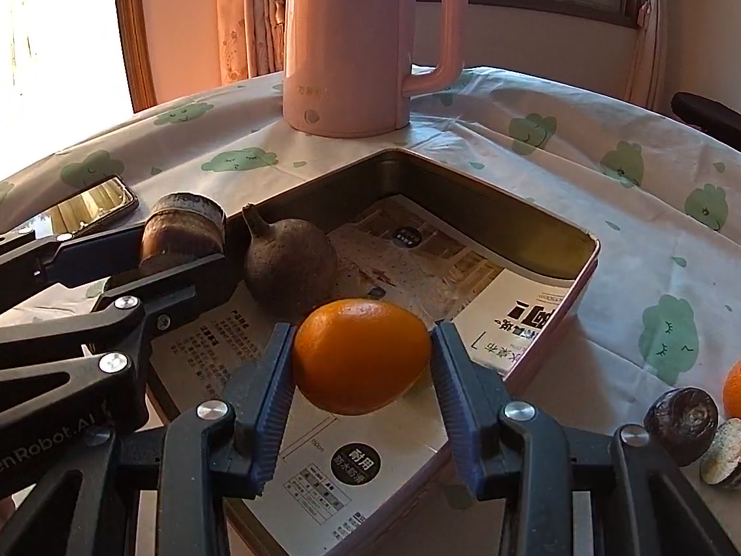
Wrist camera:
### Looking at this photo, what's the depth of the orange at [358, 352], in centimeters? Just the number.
9.8

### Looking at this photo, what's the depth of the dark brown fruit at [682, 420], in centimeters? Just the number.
11.6

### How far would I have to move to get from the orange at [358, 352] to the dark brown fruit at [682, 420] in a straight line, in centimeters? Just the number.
14.8

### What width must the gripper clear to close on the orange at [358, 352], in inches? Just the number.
1.5

